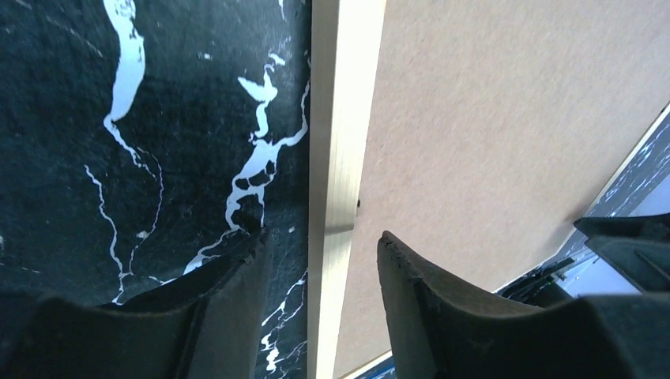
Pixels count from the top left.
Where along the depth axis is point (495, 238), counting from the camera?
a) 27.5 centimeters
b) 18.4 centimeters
a
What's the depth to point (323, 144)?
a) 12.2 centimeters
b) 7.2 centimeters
a
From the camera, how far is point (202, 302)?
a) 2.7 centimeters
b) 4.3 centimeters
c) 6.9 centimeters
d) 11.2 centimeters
c
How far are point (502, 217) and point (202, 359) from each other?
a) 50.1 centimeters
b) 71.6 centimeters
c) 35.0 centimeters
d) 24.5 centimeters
d
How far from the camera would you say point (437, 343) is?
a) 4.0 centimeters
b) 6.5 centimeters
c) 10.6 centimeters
b
